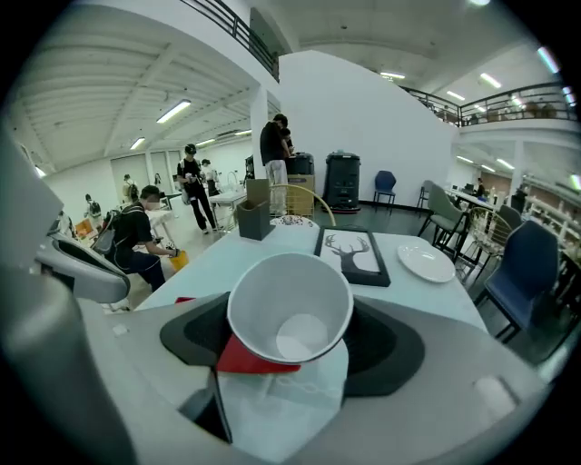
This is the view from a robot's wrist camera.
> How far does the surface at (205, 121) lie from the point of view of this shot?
3100 millimeters
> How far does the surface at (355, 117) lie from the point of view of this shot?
2097 millimeters
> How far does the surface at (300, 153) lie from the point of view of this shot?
2312 millimeters
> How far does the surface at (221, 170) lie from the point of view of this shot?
4802 millimeters
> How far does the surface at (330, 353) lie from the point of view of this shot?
129 millimeters
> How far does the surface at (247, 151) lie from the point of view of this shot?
4235 millimeters
